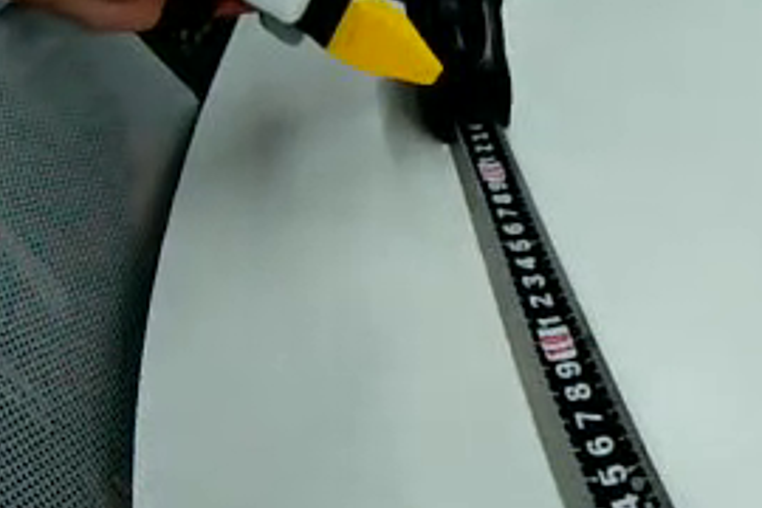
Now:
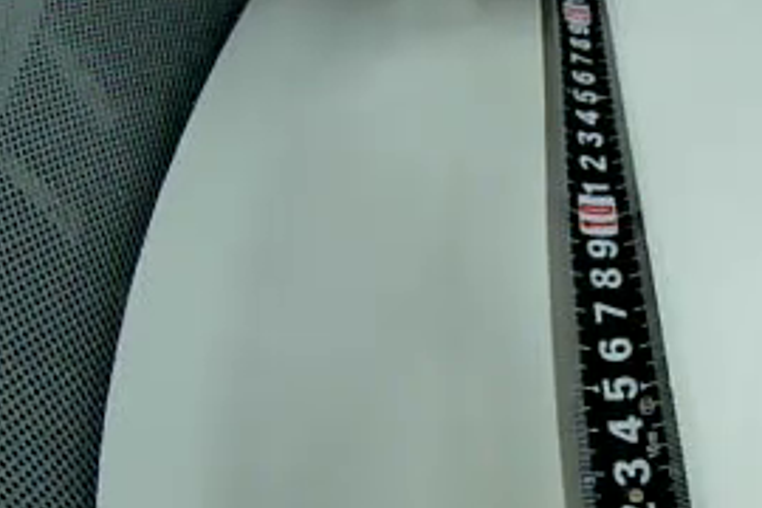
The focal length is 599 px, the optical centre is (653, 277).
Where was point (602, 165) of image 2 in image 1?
[549, 301]
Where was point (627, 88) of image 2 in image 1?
[552, 231]
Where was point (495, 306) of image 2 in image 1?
[484, 428]
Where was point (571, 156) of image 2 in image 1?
[522, 299]
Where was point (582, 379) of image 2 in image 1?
[582, 474]
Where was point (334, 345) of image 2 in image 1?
[348, 490]
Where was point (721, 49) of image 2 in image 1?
[615, 175]
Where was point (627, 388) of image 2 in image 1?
[618, 473]
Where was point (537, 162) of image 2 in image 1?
[490, 306]
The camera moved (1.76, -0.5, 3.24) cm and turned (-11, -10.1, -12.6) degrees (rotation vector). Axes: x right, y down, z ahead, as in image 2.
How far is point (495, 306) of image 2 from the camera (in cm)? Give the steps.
Match in image 1: (484, 428)
Lens distortion: too large to triangulate
Depth by eye ≈ 16.2 cm
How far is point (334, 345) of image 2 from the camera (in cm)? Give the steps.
Match in image 1: (348, 490)
Lens distortion: too large to triangulate
Depth by eye ≈ 15.6 cm
